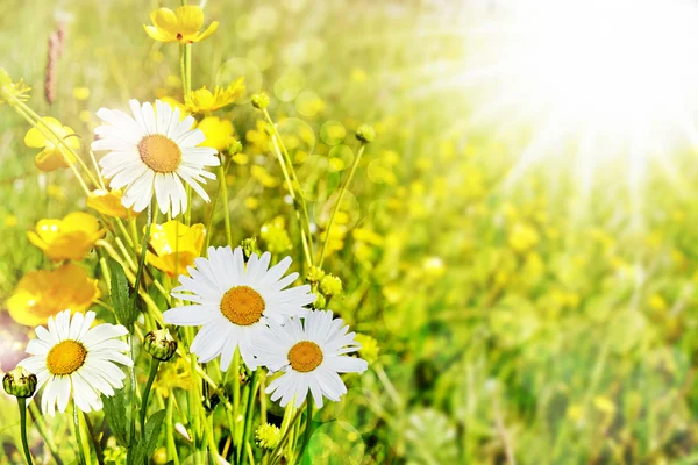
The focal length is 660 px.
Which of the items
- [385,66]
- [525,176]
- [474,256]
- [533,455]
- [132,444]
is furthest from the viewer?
[385,66]

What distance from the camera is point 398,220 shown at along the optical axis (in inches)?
56.6

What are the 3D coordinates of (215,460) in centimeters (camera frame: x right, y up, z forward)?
(-8, -14, 40)

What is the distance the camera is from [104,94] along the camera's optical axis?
3.30 feet

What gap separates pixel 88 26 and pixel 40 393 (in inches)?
51.4

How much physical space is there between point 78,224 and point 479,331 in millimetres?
883

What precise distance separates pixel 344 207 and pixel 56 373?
18.2 inches

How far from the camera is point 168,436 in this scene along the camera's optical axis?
0.42 m

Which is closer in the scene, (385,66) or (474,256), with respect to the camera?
(474,256)

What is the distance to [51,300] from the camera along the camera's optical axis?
0.39m

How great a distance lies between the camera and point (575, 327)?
4.14 feet

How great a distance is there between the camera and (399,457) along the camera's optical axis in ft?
2.91

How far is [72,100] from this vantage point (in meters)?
0.87

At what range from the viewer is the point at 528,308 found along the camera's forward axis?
1.30 metres

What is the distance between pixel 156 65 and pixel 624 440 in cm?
91

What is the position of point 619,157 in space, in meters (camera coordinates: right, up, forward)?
(0.84, 0.23, 2.05)

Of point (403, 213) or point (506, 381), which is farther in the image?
point (403, 213)

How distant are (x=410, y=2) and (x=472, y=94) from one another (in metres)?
0.70

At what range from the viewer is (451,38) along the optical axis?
2.64 meters

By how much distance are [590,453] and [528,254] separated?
0.55 metres

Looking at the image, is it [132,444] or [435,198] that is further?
[435,198]

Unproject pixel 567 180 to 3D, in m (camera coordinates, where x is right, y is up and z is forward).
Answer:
(0.62, 0.15, 1.89)

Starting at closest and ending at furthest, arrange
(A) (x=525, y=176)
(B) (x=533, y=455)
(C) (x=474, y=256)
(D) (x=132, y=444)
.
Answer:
(D) (x=132, y=444)
(B) (x=533, y=455)
(C) (x=474, y=256)
(A) (x=525, y=176)
